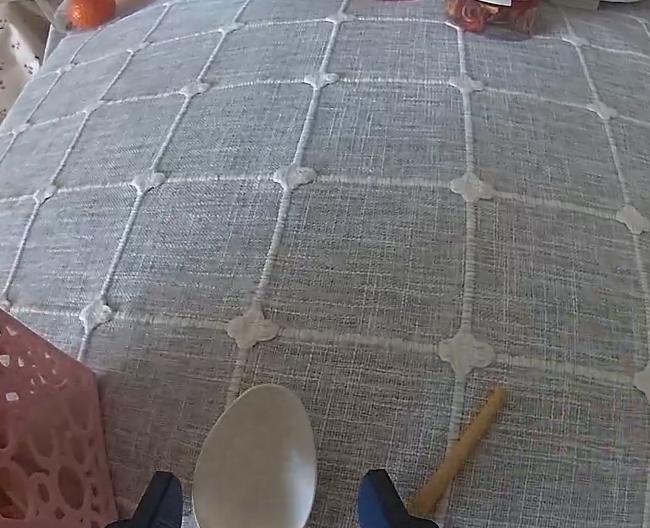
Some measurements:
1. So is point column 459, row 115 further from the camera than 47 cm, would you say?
no
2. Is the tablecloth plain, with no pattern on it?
No, it has a grid of raised lines on it.
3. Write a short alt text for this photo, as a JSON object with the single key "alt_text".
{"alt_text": "A table covered with a grid-patterned cloth, with a few items near the front edge and more at the far side"}
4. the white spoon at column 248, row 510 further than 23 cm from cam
no
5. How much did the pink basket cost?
Can't tell from the photo
